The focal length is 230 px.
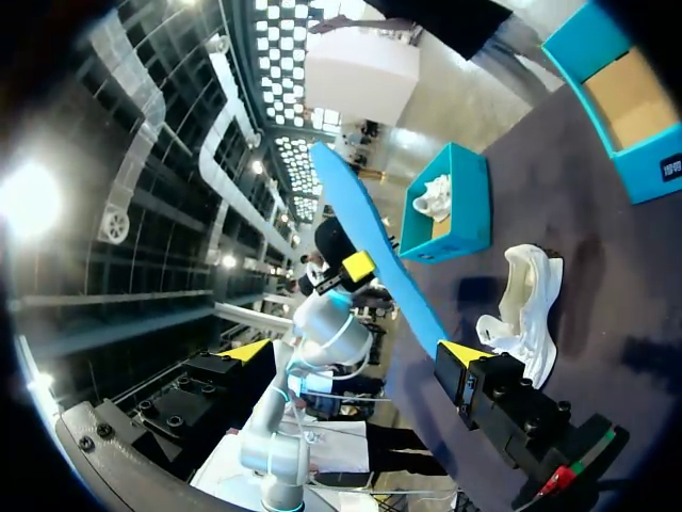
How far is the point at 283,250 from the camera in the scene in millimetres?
7867

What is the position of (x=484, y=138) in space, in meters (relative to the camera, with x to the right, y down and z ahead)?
(1.242, -1.202, 1.672)

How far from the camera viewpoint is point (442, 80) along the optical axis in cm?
264.1

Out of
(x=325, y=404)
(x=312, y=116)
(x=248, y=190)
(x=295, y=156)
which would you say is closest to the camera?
(x=325, y=404)

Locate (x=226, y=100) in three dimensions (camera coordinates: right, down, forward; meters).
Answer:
(-3.496, -4.350, 4.115)

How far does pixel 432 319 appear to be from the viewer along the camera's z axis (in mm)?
197

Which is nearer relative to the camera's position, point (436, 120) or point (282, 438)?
point (282, 438)

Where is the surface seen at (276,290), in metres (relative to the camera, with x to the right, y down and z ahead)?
(-2.869, 1.025, 7.704)

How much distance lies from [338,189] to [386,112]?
20.808ft

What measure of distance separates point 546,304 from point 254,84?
7.795m

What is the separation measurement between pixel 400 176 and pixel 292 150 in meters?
4.742

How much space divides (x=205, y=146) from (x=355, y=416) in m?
6.840

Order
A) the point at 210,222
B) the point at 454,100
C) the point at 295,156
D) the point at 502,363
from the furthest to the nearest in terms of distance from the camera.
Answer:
the point at 295,156
the point at 210,222
the point at 454,100
the point at 502,363

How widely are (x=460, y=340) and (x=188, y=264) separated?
6.437 metres

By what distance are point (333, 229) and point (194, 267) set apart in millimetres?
6538

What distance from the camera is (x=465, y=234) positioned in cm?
51.1

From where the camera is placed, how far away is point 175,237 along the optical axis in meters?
4.161

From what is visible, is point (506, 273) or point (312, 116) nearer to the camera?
point (506, 273)

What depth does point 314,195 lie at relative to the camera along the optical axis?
768.7cm

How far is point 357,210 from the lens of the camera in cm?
19.6

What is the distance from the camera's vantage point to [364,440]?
3.276 ft

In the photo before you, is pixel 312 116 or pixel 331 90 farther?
pixel 312 116

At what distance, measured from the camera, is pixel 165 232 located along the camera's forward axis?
3779mm
